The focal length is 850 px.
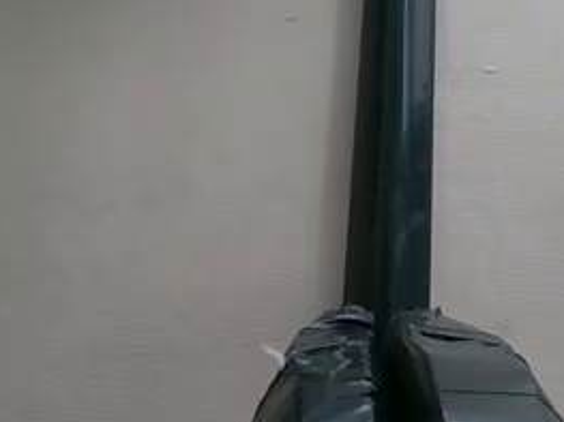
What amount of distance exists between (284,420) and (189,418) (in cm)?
3.5

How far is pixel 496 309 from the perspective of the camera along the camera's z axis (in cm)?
11.2

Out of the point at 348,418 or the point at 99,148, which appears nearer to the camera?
the point at 348,418

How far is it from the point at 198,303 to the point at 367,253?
2.3 centimetres

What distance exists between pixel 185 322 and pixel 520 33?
2.60 inches

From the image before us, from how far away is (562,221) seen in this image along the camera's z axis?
117mm

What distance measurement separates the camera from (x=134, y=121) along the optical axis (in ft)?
0.406

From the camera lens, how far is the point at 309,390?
0.078 metres

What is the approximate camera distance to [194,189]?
4.69 inches

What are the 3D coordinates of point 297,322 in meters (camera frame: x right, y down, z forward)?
(0.002, 0.015, 0.111)

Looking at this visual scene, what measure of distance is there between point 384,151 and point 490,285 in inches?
0.91

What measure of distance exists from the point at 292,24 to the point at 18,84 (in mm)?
42

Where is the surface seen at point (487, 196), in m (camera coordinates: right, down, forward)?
(0.029, -0.002, 0.118)

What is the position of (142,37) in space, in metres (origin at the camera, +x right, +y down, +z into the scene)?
(-0.021, -0.026, 0.129)

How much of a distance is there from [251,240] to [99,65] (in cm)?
3.6

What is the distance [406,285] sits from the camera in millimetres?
106

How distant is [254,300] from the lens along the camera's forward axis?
0.112 m

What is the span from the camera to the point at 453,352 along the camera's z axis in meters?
0.081

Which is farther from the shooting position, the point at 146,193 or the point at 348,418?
the point at 146,193

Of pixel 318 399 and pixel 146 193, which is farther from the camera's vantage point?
pixel 146 193

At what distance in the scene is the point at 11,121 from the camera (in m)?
0.124
